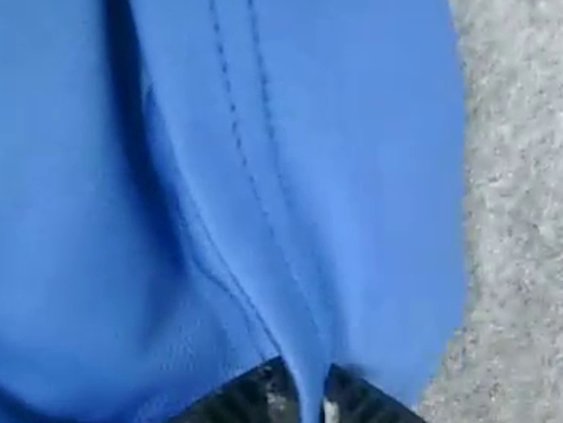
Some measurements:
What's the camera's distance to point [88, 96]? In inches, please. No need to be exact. 5
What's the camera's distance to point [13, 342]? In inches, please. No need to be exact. 5
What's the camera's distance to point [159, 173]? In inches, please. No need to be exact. 5
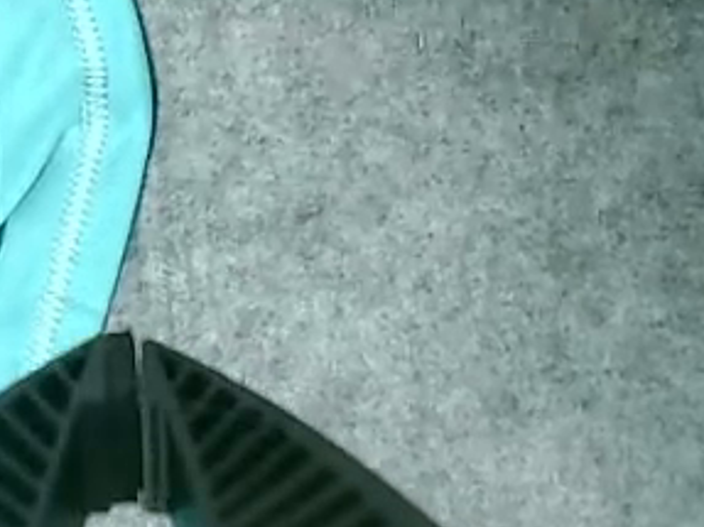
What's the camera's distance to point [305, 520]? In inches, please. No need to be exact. 4
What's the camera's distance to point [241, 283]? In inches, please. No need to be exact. 10
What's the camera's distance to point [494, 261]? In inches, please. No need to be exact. 10
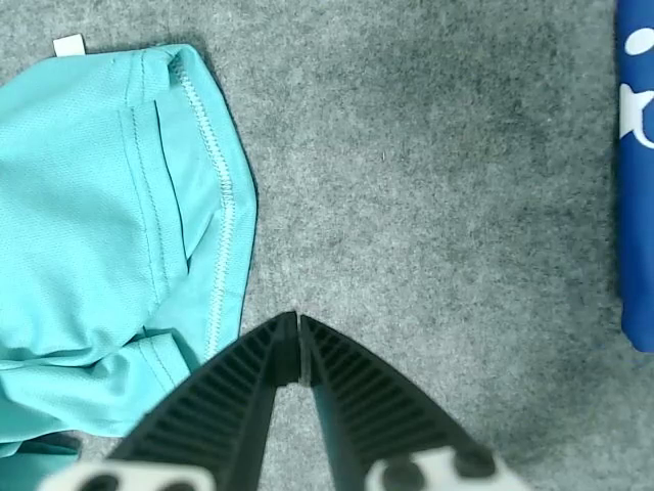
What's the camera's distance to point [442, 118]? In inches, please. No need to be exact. 8
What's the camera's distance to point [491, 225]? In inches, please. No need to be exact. 8
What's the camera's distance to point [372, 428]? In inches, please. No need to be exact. 3
